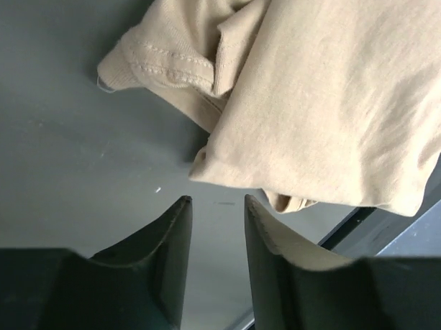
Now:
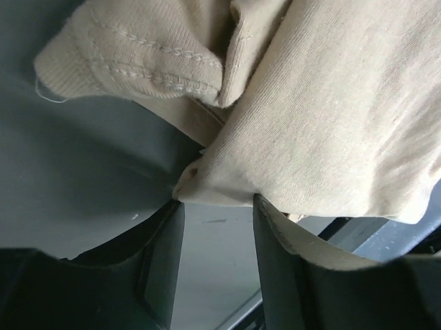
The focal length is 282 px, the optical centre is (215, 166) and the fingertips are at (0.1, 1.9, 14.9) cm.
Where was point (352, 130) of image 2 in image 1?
[327, 119]
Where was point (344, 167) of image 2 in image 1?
[325, 152]
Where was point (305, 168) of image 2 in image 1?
[291, 151]
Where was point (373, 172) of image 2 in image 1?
[360, 161]
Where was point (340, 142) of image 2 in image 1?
[317, 128]
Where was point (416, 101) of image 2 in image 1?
[384, 96]
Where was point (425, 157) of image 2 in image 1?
[402, 147]
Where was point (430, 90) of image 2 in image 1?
[393, 88]
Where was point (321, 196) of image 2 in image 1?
[311, 178]
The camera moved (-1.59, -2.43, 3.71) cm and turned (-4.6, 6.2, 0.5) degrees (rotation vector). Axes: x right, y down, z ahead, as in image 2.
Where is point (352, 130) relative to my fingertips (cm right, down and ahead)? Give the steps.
Same point in image 1: (327, 119)
Lens distortion: small
Corrected for the turn = (327, 119) rotated by (4.6, -6.2, -0.5) degrees = (294, 97)
Parallax in x = 294 - 352 = -58 px
Pixels from centre = 294 - 215 = 79 px
Depth = (focal length · move right - pixels from centre · move ahead) / parallax = (282 · (-1.59) - 79 · 3.71) / (-58) = (-448.38 - 293.09) / (-58) = -741.47 / (-58) = 12.8 cm
Right of the camera = (x - centre x) · depth / focal length = (352 - 215) · 12.8 / 282 = 6.2 cm
Down from the camera = (y - centre y) · depth / focal length = (130 - 166) · 12.8 / 282 = -1.6 cm
Offset = (right, down, depth) - fingertips = (6.2, -1.6, 12.8) - (0.1, 1.9, 14.9) = (6.1, -3.5, -2.1) cm
Is that point where the fingertips would close? no
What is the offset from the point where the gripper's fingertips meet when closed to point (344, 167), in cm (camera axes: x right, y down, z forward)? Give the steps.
Same point in image 1: (325, 152)
Lens distortion: small
Corrected for the turn = (325, 152) rotated by (4.6, -6.2, -0.5) degrees = (292, 129)
Parallax in x = 292 - 344 = -52 px
Pixels from centre = 292 - 215 = 77 px
Depth = (focal length · move right - pixels from centre · move ahead) / parallax = (282 · (-1.59) - 77 · 3.71) / (-52) = (-448.38 - 285.67) / (-52) = -734.05 / (-52) = 14.1 cm
Right of the camera = (x - centre x) · depth / focal length = (344 - 215) · 14.1 / 282 = 6.4 cm
Down from the camera = (y - centre y) · depth / focal length = (167 - 166) · 14.1 / 282 = 0.0 cm
Offset = (right, down, depth) - fingertips = (6.4, 0.0, 14.1) - (0.1, 1.9, 14.9) = (6.3, -1.9, -0.8) cm
Is that point where the fingertips would close? no
